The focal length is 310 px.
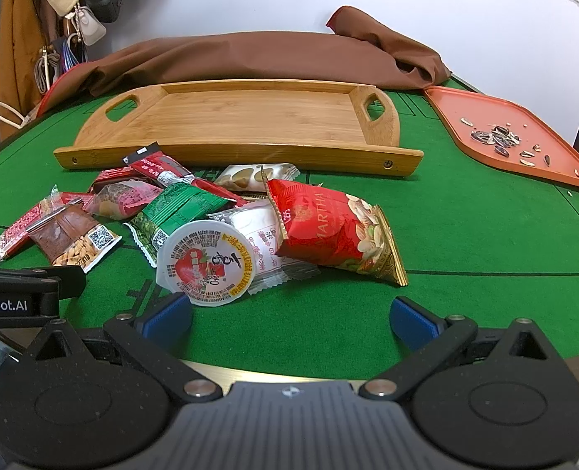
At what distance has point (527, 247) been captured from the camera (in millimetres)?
193

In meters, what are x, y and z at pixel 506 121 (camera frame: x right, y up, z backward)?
(0.380, 0.196, -0.420)

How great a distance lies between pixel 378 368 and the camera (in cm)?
13.1

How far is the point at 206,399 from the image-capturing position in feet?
0.181

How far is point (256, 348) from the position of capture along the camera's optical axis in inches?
5.54

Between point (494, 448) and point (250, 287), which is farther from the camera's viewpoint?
point (250, 287)

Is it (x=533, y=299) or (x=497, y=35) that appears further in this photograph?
(x=497, y=35)

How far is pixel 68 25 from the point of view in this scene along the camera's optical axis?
25.27 inches

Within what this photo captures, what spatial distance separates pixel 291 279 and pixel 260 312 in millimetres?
27

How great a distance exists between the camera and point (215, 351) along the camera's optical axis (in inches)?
5.45

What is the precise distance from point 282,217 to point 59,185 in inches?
10.34

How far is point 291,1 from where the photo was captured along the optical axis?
2.683ft

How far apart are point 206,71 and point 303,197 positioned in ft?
1.612

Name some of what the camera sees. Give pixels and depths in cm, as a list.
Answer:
- red nut bag (333, 234): 15.0 cm
- jelly cup (206, 267): 14.9 cm

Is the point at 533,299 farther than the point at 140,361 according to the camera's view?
Yes

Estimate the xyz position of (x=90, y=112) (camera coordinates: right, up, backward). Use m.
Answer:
(-0.362, 0.219, -0.446)

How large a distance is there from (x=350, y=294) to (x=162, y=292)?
4.13 inches

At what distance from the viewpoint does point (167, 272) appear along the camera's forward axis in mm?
145
